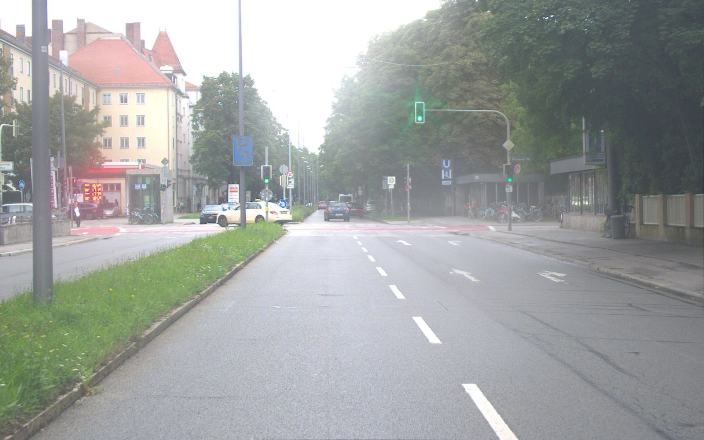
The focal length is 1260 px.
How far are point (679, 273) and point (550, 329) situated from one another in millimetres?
11650

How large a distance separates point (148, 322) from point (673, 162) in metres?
28.0

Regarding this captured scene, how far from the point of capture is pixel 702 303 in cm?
2008

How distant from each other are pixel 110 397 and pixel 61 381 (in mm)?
863

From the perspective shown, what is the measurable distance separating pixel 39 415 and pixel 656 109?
33202 millimetres

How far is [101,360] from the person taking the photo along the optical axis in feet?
33.7

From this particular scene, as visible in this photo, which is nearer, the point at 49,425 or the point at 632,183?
the point at 49,425

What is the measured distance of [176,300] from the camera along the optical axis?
15.3 m

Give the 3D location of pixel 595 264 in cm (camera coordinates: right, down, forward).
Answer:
(591, 117, 3026)

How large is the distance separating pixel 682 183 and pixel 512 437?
99.4ft

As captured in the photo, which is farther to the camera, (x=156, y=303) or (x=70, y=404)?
(x=156, y=303)

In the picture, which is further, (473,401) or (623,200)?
(623,200)

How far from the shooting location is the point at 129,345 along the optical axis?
11611 millimetres

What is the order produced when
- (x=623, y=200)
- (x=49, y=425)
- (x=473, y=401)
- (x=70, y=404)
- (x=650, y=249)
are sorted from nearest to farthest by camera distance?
(x=49, y=425) < (x=70, y=404) < (x=473, y=401) < (x=650, y=249) < (x=623, y=200)

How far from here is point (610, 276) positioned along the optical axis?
26.1 metres

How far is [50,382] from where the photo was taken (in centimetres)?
837

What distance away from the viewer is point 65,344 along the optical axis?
32.8 ft

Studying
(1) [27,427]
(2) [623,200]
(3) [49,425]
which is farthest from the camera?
(2) [623,200]

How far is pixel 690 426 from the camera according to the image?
8.51 meters

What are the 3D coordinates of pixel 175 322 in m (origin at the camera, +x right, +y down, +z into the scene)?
(-2.00, 1.22, 14.48)

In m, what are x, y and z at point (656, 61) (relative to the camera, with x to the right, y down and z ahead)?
(8.62, -4.29, 35.28)

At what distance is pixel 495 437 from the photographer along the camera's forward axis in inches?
315

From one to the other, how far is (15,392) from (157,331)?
18.7 ft
